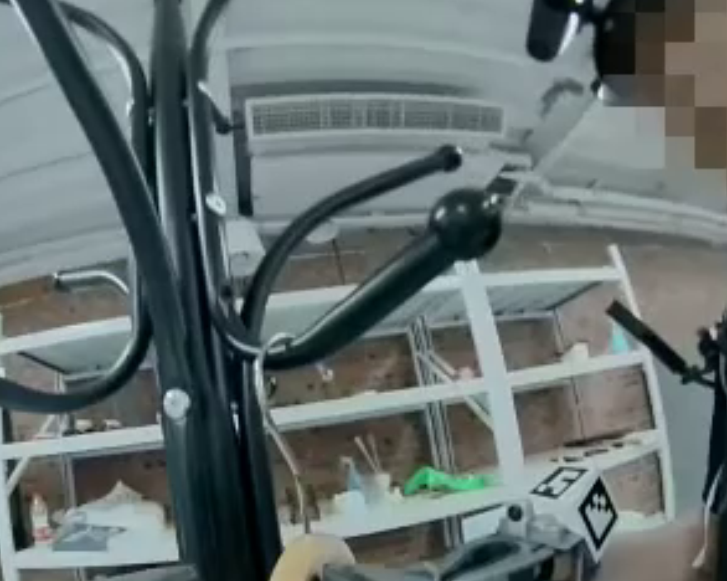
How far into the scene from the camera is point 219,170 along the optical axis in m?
1.82

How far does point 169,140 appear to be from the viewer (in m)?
0.20

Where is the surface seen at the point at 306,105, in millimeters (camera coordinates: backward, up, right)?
(-1623, 807, -211)

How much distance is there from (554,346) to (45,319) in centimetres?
312.5

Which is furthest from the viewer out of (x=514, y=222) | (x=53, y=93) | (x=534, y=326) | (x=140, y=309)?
(x=514, y=222)

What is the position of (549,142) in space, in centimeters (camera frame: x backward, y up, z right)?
(-238.4, 93.5, 116.7)

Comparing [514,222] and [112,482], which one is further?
[514,222]

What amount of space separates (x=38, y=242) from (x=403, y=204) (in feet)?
7.79

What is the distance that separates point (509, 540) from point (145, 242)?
0.40 meters

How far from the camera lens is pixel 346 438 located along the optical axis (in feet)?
6.08

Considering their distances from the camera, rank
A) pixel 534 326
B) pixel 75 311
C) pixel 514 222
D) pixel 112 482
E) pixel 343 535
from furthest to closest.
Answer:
pixel 514 222
pixel 534 326
pixel 75 311
pixel 112 482
pixel 343 535

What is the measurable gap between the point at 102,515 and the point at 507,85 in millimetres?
2878

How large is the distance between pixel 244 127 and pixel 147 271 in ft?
6.20

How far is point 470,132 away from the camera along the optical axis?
1922 millimetres

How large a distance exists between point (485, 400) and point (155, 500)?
1.64 metres

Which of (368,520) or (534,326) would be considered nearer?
(368,520)

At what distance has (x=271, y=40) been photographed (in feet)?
4.34

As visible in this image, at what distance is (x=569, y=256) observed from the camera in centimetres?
281.5

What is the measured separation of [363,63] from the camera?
5.806 ft

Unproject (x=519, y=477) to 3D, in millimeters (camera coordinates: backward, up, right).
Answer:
(-1349, -679, 639)

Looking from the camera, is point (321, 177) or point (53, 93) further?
point (321, 177)

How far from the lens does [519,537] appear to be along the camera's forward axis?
32.6 centimetres

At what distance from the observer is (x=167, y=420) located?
0.421ft
